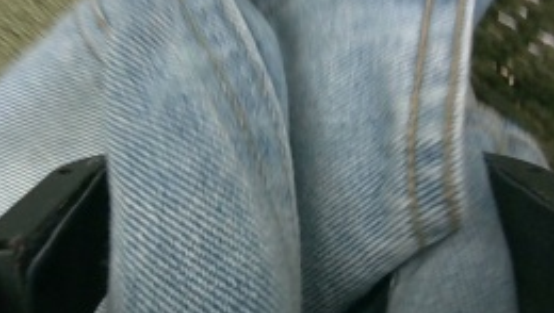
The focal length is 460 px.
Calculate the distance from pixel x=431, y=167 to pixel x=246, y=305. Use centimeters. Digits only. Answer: 3.9
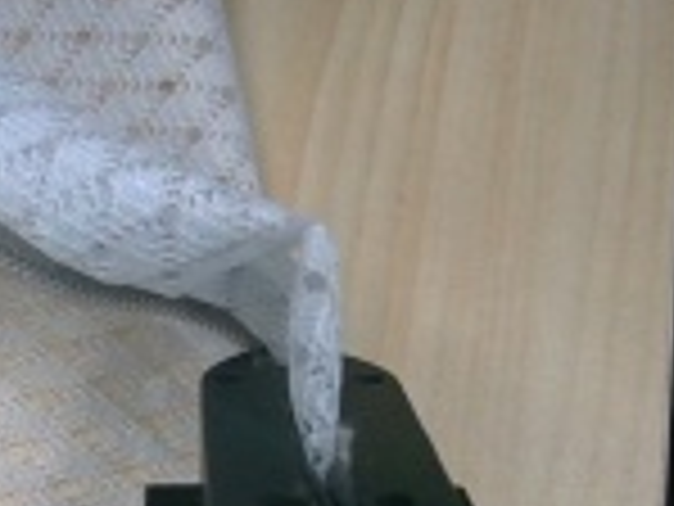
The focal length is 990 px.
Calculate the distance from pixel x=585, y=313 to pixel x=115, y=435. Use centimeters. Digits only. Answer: 6.4
